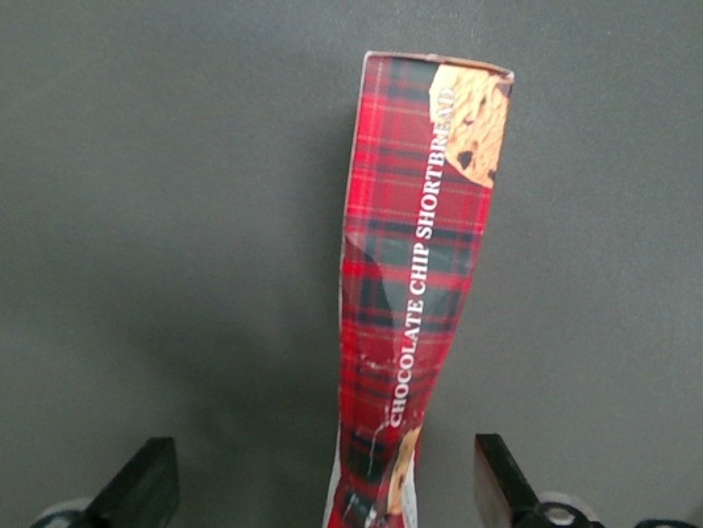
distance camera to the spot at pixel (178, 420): 0.24 metres
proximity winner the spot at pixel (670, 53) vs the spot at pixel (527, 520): The spot at pixel (527, 520)
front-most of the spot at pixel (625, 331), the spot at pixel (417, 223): The spot at pixel (417, 223)
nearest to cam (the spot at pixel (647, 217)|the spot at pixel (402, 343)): The spot at pixel (402, 343)
